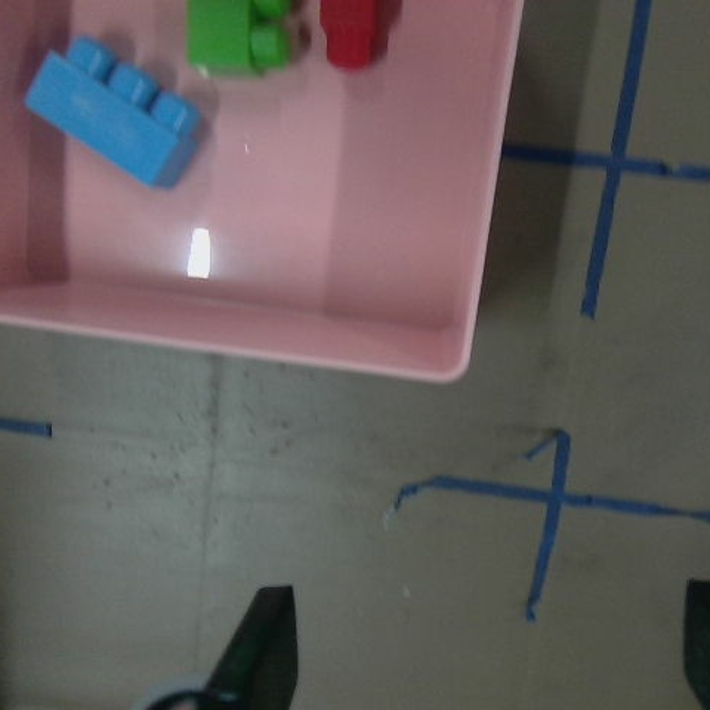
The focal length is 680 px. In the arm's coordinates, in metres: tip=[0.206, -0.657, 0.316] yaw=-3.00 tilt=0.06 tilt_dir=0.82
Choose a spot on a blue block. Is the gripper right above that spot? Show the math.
Blue block: at (102, 102)
Spot straight below the gripper: (476, 378)
Offset right in the image ≈ -0.230 m
Offset up in the image ≈ 0.182 m
Image right, in the arm's axes = (cos(yaw), sin(yaw)) = (cos(-3.00), sin(-3.00)) = (-0.990, -0.141)
Image up, in the arm's axes = (-sin(yaw), cos(yaw)) = (0.141, -0.990)
Move = offset right × image right + offset up × image up = -0.230 × (-0.990, -0.141) + 0.182 × (0.141, -0.990) = (0.253, -0.148) m
Target = tip + move = (0.206, -0.657) + (0.253, -0.148) = (0.459, -0.805) m
Distance to move = √(0.253² + (-0.148)²) = 0.293 m
Lined up (within 0.02 m)? 0.293 ≥ 0.02, so no
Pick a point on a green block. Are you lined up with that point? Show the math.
Green block: at (234, 36)
Spot straight below the gripper: (476, 378)
Offset right in the image ≈ -0.144 m
Offset up in the image ≈ 0.217 m
Image right, in the arm's axes = (cos(yaw), sin(yaw)) = (cos(-3.00), sin(-3.00)) = (-0.990, -0.141)
Image up, in the arm's axes = (-sin(yaw), cos(yaw)) = (0.141, -0.990)
Move = offset right × image right + offset up × image up = -0.144 × (-0.990, -0.141) + 0.217 × (0.141, -0.990) = (0.173, -0.195) m
Target = tip + move = (0.206, -0.657) + (0.173, -0.195) = (0.379, -0.852) m
Distance to move = √(0.173² + (-0.195)²) = 0.261 m
Lined up (within 0.02 m)? 0.261 ≥ 0.02, so no
